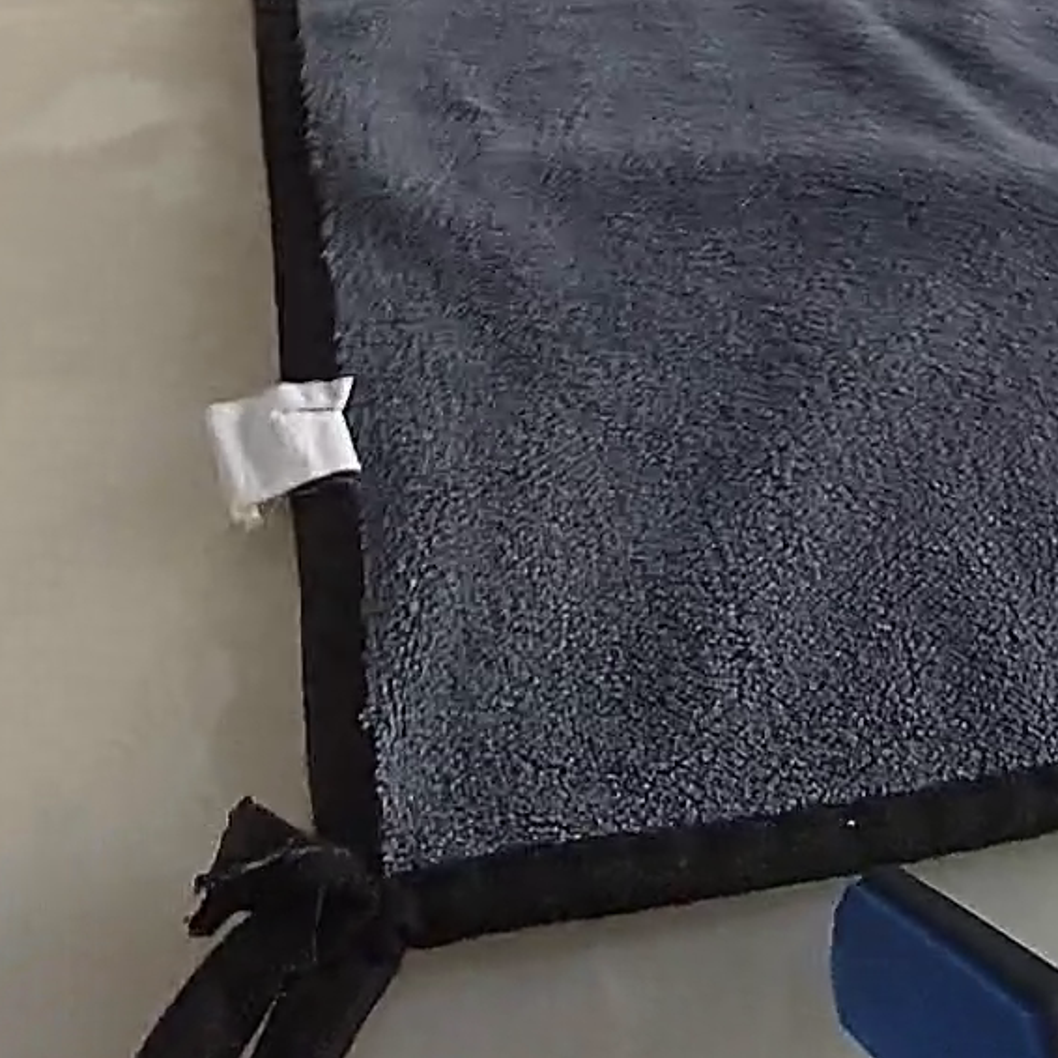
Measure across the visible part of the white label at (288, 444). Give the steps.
True span ≈ 1.9 cm
Edge pixels: (217, 469), (348, 425)
Span in pixels = √((348 − 217)² + (469 − 425)²) = 138 px
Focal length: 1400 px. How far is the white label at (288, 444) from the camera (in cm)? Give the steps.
Distance = focal length × true span ÷ span in pixels = 1400 × 1.9 ÷ 138 = 19.3 cm
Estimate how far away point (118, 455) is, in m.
0.201
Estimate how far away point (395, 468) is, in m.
0.189
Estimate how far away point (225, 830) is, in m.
0.158
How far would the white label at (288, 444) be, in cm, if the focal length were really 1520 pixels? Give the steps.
Distance = focal length × true span ÷ span in pixels = 1520 × 1.9 ÷ 138 = 20.9 cm
